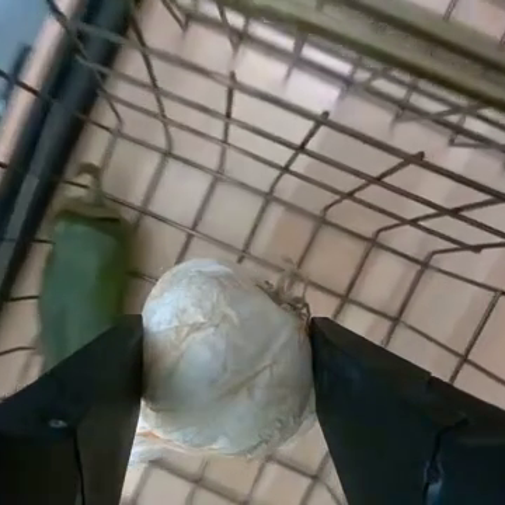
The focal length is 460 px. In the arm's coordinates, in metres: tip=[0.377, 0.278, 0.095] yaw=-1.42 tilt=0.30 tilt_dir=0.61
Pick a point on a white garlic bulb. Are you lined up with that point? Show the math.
White garlic bulb: pixel (226, 357)
Spot straight below the gripper: (231, 336)
Offset right in the image ≈ -0.001 m
Offset up in the image ≈ 0.000 m
Image right, in the arm's axes = (cos(yaw), sin(yaw)) = (cos(-1.42), sin(-1.42)) = (0.150, -0.989)
Image up, in the arm's axes = (-sin(yaw), cos(yaw)) = (0.989, 0.150)
Move = offset right × image right + offset up × image up = -0.001 × (0.150, -0.989) + 0.000 × (0.989, 0.150) = (0.000, 0.001) m
Target = tip + move = (0.377, 0.278) + (0.000, 0.001) = (0.377, 0.279) m
Length of the move = √(0.000² + 0.001²) = 0.001 m
Lined up (within 0.02 m)? 0.001 < 0.02, so yes
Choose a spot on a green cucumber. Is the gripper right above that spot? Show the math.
Green cucumber: pixel (82, 282)
Spot straight below the gripper: (231, 336)
Offset right in the image ≈ -0.065 m
Offset up in the image ≈ 0.003 m
Image right, in the arm's axes = (cos(yaw), sin(yaw)) = (cos(-1.42), sin(-1.42)) = (0.150, -0.989)
Image up, in the arm's axes = (-sin(yaw), cos(yaw)) = (0.989, 0.150)
Move = offset right × image right + offset up × image up = -0.065 × (0.150, -0.989) + 0.003 × (0.989, 0.150) = (-0.007, 0.065) m
Target = tip + move = (0.377, 0.278) + (-0.007, 0.065) = (0.370, 0.343) m
Length of the move = √((-0.007)² + 0.065²) = 0.065 m
Lined up (within 0.02 m)? 0.065 ≥ 0.02, so no
